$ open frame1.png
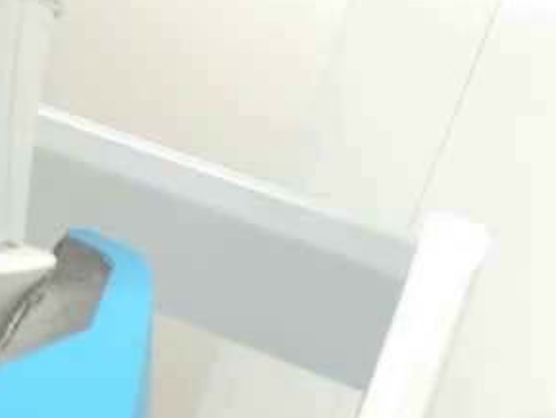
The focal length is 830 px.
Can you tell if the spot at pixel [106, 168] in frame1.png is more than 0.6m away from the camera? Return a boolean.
false

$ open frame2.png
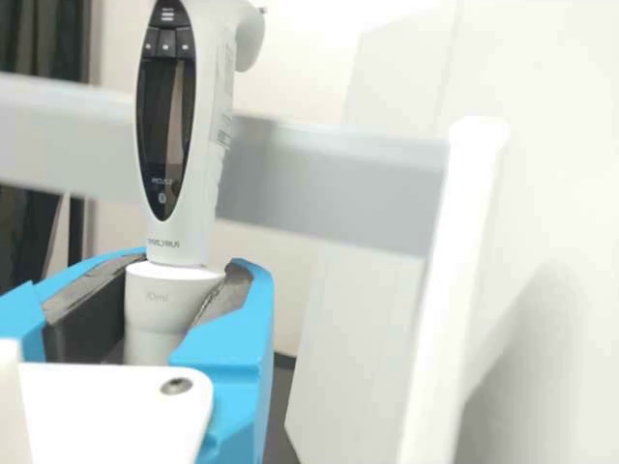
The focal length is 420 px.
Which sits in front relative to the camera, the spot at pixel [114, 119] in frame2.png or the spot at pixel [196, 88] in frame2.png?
It looks like the spot at pixel [196, 88] in frame2.png is nearer.

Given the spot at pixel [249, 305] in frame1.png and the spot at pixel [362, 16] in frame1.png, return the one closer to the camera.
the spot at pixel [249, 305] in frame1.png

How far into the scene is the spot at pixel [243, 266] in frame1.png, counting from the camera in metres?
0.273m from the camera.

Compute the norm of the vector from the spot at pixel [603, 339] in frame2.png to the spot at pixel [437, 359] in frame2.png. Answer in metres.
approx 0.079m

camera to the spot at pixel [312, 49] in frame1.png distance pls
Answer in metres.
It's about 0.989m away.

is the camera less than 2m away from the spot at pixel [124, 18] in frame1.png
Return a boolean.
true

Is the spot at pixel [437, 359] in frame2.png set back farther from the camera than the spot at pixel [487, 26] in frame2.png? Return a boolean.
false

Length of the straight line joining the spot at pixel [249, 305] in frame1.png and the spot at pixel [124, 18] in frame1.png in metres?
Best guess: 0.817m.

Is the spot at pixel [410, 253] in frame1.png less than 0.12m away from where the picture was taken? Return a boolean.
false

